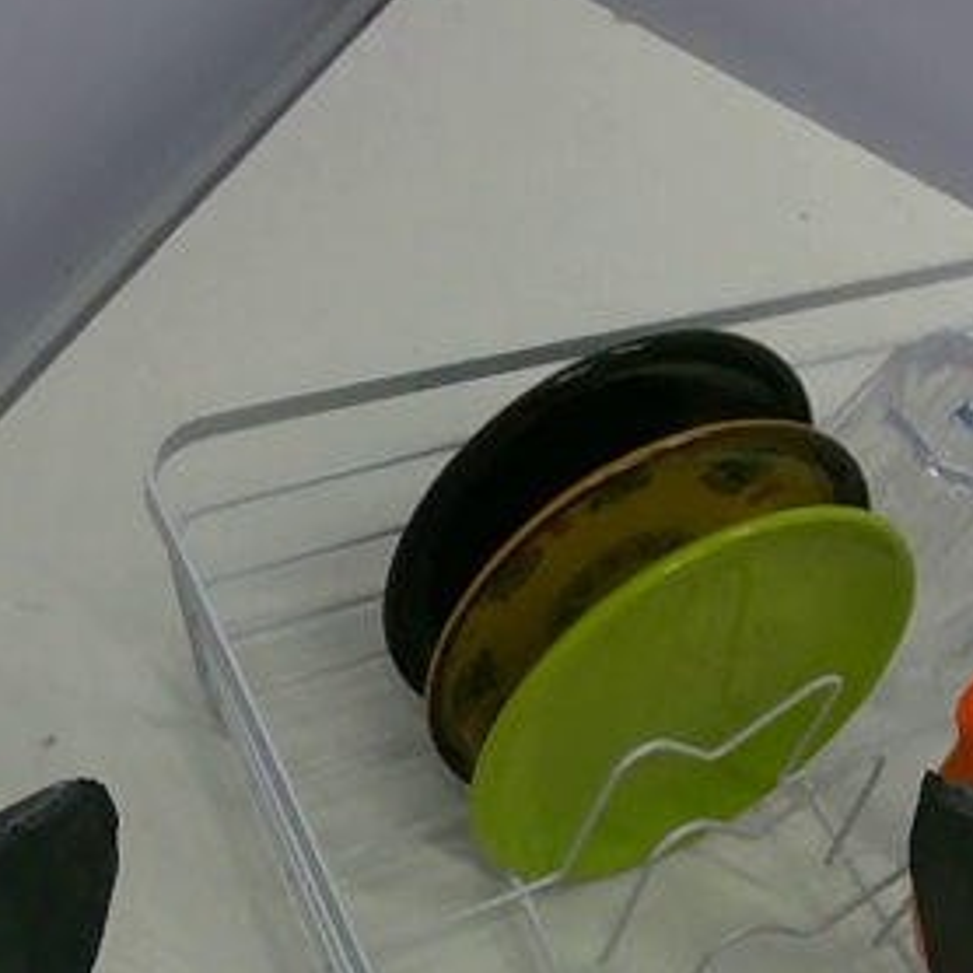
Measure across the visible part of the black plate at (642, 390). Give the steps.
True size ≈ 12.7 cm
Opposite edges: (387, 598), (756, 345)
Size in pixels = √((756 - 387)² + (598 - 345)²) = 447 px
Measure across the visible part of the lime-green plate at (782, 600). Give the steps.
True size ≈ 14.6 cm
Opposite edges: (483, 847), (898, 536)
Size in pixels = √((898 - 483)² + (847 - 536)²) = 519 px
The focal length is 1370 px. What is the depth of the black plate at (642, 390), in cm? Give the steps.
Depth = focal length × true size / size in pixels = 1370 × 12.7 / 447 = 38.9 cm
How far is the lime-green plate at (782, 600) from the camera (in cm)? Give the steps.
Depth = focal length × true size / size in pixels = 1370 × 14.6 / 519 = 38.5 cm
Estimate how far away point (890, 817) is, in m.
0.49
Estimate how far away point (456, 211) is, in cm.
57.8
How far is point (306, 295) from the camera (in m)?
0.53
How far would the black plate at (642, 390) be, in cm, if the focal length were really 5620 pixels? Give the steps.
Depth = focal length × true size / size in pixels = 5620 × 12.7 / 447 = 159.7 cm
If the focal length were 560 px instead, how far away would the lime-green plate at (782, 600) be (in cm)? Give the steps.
Depth = focal length × true size / size in pixels = 560 × 14.6 / 519 = 15.8 cm
